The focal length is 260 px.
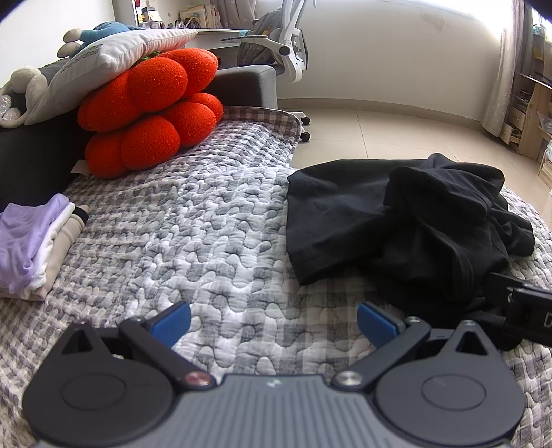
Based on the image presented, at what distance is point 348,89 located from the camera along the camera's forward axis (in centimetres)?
180.1

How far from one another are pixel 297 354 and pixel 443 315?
115 millimetres

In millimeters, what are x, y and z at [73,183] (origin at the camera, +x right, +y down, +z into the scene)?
(-531, -157, 518)

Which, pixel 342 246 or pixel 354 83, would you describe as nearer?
pixel 342 246

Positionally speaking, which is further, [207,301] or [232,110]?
[232,110]

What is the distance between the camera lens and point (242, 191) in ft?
1.085

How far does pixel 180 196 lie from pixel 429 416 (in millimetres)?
369

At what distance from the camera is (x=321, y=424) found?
0.045 metres

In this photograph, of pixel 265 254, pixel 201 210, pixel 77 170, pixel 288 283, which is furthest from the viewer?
pixel 77 170

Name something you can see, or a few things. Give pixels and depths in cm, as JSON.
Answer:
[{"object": "orange plush cushion", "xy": [148, 110], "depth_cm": 44.1}, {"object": "white pillow", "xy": [114, 52], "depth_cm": 31.5}, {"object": "grey-and-white quilted bedspread", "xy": [207, 224], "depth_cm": 29.6}, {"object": "crumpled black garment", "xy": [397, 227], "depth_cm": 19.2}]

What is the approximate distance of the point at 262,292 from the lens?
0.224 metres

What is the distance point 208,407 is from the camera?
0.050m

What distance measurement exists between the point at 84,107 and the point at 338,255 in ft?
2.008

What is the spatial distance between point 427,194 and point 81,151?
0.772m

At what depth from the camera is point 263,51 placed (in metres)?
1.063

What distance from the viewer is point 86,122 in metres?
0.420

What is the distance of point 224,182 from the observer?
35.2 centimetres

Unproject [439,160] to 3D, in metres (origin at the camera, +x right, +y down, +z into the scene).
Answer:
(0.182, -0.091, 0.230)
